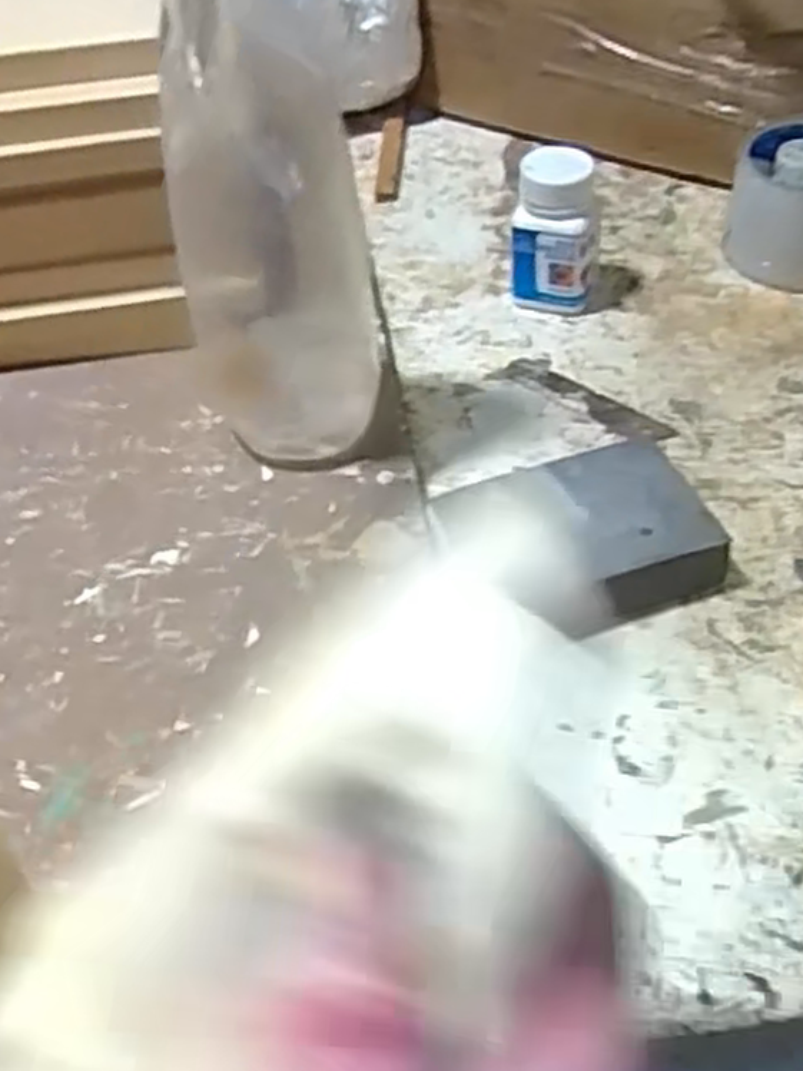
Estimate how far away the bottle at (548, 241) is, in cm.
55.1
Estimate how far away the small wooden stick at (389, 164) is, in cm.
68.8
